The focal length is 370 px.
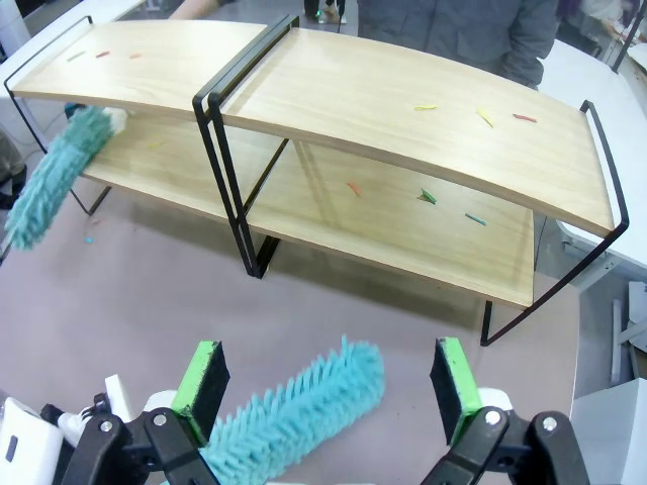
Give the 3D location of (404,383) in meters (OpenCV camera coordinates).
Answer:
(0.126, 0.206, 0.528)

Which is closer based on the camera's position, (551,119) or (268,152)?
(551,119)

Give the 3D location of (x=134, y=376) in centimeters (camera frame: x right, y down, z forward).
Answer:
(-30.8, 20.7, 51.7)

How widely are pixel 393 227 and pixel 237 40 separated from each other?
31.7 centimetres

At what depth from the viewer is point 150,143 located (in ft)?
1.81

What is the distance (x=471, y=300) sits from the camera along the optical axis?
0.60 m

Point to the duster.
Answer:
(293,403)

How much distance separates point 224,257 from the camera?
63.0 centimetres

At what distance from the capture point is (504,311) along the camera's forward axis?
58.6 cm

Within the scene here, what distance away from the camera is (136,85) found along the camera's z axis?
0.35 m

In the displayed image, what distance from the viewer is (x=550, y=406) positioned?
49.7cm

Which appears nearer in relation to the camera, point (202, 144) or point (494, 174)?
point (494, 174)

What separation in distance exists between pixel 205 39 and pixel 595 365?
2063 mm

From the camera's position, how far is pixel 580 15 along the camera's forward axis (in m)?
1.94

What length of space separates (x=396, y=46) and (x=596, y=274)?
95.0 centimetres

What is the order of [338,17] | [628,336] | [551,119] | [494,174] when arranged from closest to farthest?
[494,174] < [551,119] < [628,336] < [338,17]

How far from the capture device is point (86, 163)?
527 mm

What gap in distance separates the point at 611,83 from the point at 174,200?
167.5cm
